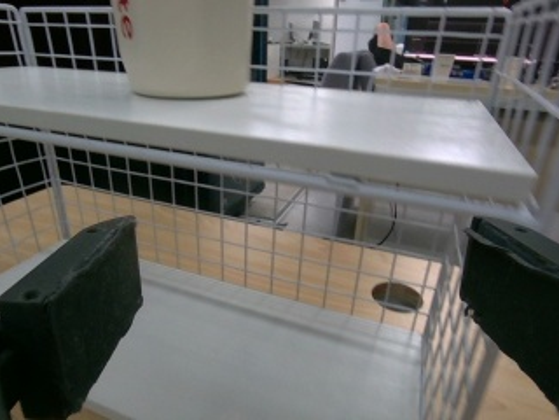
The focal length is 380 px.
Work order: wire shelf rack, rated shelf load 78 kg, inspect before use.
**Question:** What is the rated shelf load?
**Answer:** The rated shelf load is 78 kg.

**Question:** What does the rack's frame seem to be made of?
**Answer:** It seems to be made of white-coated metal wire.

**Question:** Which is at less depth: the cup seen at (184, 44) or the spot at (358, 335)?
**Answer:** cup seen at (184, 44)

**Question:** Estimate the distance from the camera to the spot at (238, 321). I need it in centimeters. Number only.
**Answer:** 31.3

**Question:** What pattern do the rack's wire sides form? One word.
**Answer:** Grid

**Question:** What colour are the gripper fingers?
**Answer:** Black or very dark

